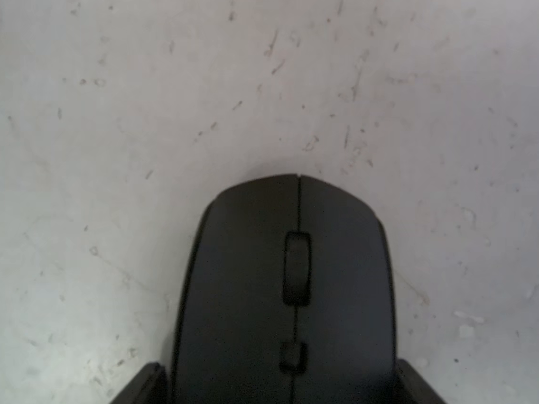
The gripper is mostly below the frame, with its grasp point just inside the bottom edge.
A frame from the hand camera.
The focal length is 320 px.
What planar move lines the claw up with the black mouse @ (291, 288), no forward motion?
Right by 4mm; up by 32mm
